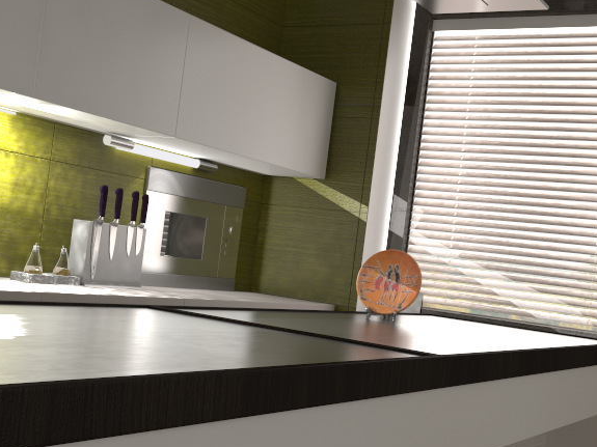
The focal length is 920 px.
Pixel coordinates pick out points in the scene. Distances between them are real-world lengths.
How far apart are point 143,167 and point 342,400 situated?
2.47m

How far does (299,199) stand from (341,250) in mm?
322

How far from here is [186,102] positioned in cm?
324

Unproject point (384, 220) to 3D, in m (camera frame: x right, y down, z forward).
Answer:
(0.39, -0.01, 4.14)

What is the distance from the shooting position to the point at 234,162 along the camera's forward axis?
3837 millimetres

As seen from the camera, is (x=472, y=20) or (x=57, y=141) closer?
(x=57, y=141)

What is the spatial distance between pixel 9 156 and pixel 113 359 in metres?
2.16

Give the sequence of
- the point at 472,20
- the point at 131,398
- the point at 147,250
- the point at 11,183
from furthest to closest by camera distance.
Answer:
the point at 472,20 → the point at 147,250 → the point at 11,183 → the point at 131,398

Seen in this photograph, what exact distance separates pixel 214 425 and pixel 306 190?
3.19 metres

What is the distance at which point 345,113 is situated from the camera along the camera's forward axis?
4.10 meters

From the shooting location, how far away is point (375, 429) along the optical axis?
4.39 ft

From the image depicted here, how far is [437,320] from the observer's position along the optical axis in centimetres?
279

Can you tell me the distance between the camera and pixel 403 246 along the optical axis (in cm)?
407

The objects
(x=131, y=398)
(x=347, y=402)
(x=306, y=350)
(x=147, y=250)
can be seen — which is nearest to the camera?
(x=131, y=398)

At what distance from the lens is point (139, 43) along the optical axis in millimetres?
3009

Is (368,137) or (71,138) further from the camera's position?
(368,137)

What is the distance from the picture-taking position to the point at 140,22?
9.86 feet

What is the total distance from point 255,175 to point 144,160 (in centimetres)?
77

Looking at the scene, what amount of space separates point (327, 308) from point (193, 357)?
9.34 ft

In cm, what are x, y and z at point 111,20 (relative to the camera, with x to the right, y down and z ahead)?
(-58, -63, 289)

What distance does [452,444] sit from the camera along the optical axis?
1.61 metres

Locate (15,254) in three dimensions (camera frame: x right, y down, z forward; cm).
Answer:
(-95, 10, 306)

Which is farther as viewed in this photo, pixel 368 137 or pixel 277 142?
pixel 368 137
